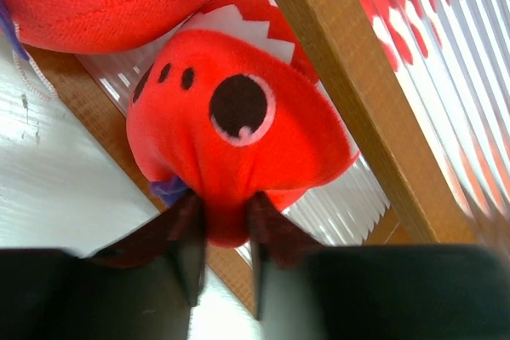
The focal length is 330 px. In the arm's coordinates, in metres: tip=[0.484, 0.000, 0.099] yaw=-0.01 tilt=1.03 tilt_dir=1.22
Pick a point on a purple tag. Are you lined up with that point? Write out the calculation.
Purple tag: pixel (2, 17)
Going straight down, the gripper lands at: (170, 182)
Gap right in the image ≈ -0.082 m
Gap up in the image ≈ 0.051 m
Image right, in the arm's axes = (cos(yaw), sin(yaw)) = (cos(-0.01), sin(-0.01)) = (1.000, -0.010)
Image up, in the arm's axes = (-sin(yaw), cos(yaw)) = (0.010, 1.000)
Move = gap right × image right + gap up × image up = -0.082 × (1.000, -0.010) + 0.051 × (0.010, 1.000) = (-0.081, 0.052) m
Target = tip + move = (0.484, 0.000) + (-0.081, 0.052) = (0.403, 0.052) m
Length of the move = √((-0.081)² + 0.052²) = 0.096 m
Lined up (within 0.02 m)? 0.096 ≥ 0.02, so no
